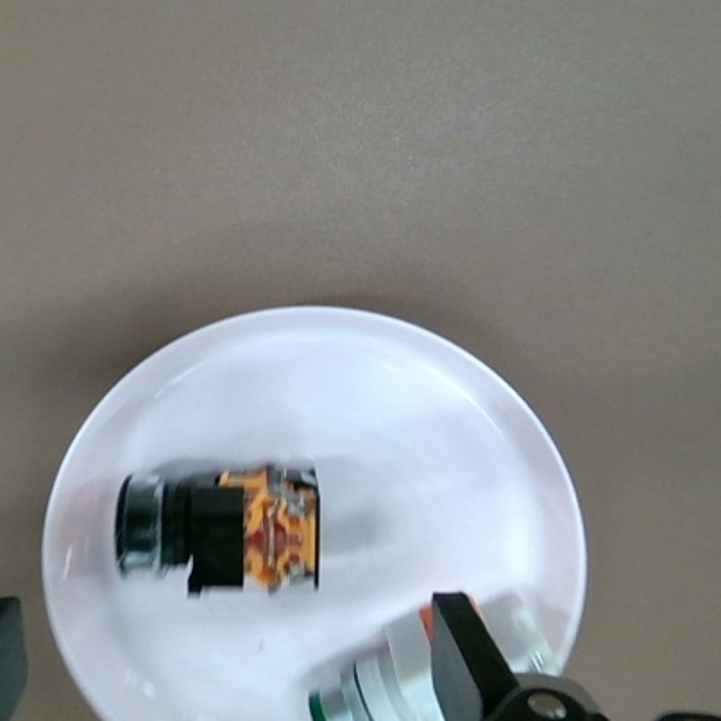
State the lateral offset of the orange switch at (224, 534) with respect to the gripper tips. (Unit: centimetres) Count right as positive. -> -0.4
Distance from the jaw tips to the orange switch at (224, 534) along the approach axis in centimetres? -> 6.3
